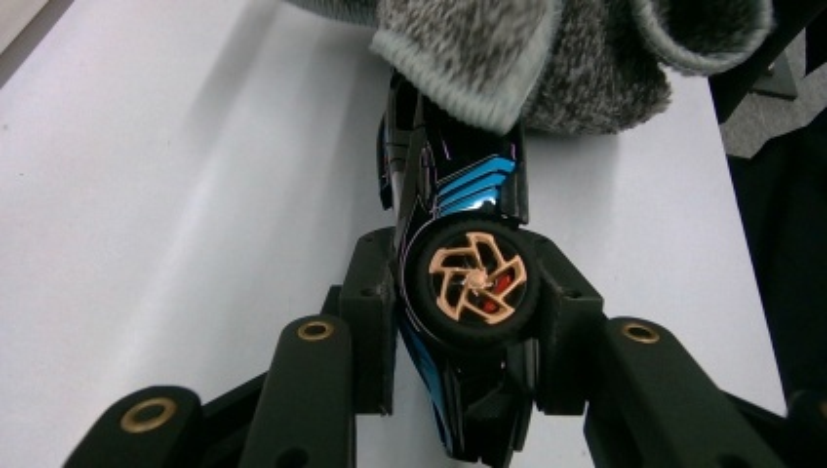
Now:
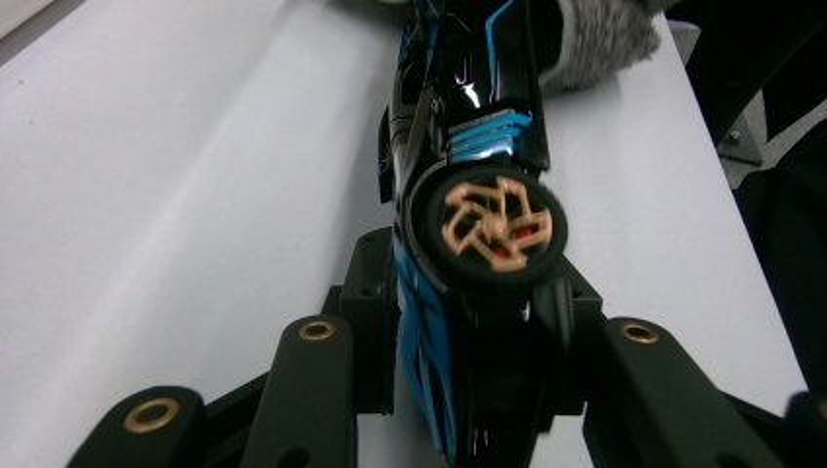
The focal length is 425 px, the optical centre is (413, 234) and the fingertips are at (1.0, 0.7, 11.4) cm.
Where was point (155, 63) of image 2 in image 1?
[137, 93]
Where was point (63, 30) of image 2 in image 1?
[44, 52]
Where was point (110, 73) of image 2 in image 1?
[93, 108]
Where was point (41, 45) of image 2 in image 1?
[21, 80]
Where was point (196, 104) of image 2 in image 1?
[182, 139]
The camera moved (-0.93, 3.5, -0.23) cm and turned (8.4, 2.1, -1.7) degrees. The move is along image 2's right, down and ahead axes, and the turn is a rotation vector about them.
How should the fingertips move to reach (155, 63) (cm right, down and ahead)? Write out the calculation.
In image 1: (137, 93)
Lens distortion: small
Without the rotation = (137, 93) rotated by (-8.4, -2.1, 1.7) degrees = (129, 149)
Shift in y = 149 - 63 = 86 px
Pixels from centre = 149 - 234 = -85 px
Depth = (focal length * move down - pixels from centre * move ahead) / shift = (425 * 3.5 - (-85) * (-0.23)) / 86 = (1487.5 - 19.55) / 86 = 1467.95 / 86 = 17.1 cm
Right of the camera: about -10.5 cm
Down from the camera: about -7.0 cm
Offset = (right, down, depth) - fingertips = (-10.5, -7.0, 17.1) - (1.0, 0.7, 11.4) = (-11.5, -7.7, 5.7) cm
Between the fingers? no
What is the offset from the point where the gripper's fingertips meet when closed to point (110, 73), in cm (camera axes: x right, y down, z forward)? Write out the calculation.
In image 1: (93, 108)
Lens distortion: small
Without the rotation = (93, 108) rotated by (-8.4, -2.1, 1.7) degrees = (82, 161)
Shift in y = 161 - 73 = 88 px
Pixels from centre = 161 - 234 = -73 px
Depth = (focal length * move down - pixels from centre * move ahead) / shift = (425 * 3.5 - (-73) * (-0.23)) / 88 = (1487.5 - 16.79) / 88 = 1470.71 / 88 = 16.7 cm
Right of the camera: about -12.1 cm
Down from the camera: about -6.4 cm
Offset = (right, down, depth) - fingertips = (-12.1, -6.4, 16.7) - (1.0, 0.7, 11.4) = (-13.1, -7.1, 5.3) cm
Between the fingers? no
